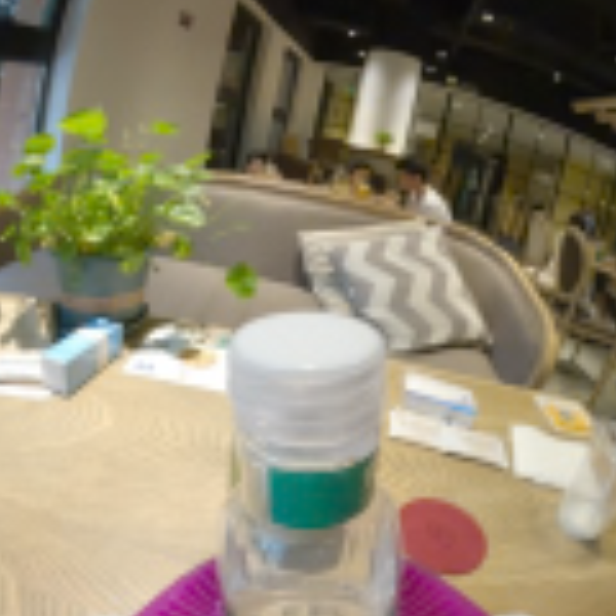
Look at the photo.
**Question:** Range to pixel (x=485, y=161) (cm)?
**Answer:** 574.1 cm.

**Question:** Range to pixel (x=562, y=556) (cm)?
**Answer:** 32.5 cm.

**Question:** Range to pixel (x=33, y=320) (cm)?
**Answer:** 50.7 cm.

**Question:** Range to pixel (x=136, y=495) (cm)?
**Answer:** 32.1 cm.

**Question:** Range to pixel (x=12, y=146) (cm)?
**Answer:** 147.3 cm.

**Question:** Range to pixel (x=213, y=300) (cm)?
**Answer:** 127.1 cm.

